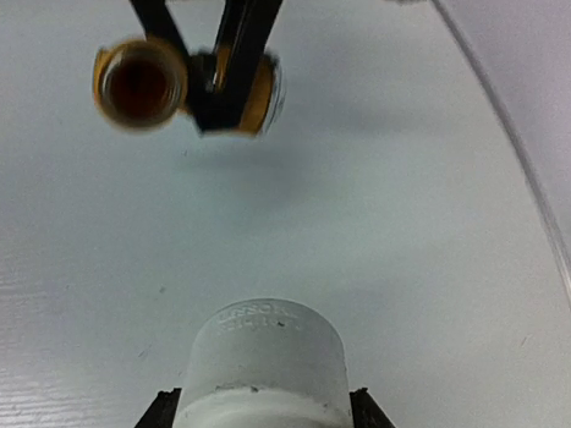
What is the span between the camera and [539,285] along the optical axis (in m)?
0.396

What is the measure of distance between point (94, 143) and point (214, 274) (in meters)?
0.148

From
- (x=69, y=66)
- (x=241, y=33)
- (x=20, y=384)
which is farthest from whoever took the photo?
(x=69, y=66)

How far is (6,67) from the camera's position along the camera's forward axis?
323 millimetres

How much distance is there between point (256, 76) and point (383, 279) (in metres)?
0.242

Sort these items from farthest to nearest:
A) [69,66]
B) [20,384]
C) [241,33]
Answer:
[69,66] → [20,384] → [241,33]

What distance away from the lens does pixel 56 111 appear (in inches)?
12.67

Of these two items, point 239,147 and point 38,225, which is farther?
point 239,147

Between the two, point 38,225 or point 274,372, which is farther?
point 38,225

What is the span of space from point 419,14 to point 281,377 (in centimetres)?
56.6

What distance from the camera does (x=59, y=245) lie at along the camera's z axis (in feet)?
0.932

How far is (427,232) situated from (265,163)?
0.531 ft

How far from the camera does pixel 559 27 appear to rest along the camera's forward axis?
408 mm

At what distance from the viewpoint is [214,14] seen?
41.0cm

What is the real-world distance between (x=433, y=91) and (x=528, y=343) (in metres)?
0.296

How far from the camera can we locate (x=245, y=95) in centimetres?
15.4

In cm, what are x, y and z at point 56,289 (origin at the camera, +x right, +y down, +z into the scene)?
(-16.5, 5.6, 27.2)

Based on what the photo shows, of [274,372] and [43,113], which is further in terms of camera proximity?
[43,113]

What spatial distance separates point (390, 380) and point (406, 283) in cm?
8.5

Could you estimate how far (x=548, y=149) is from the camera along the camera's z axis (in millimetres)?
466

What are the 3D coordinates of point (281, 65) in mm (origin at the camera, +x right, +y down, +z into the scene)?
(-3, -149, 406)

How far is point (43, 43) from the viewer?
34.3 centimetres

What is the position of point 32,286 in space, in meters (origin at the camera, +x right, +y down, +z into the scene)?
(-0.184, 0.055, 0.267)
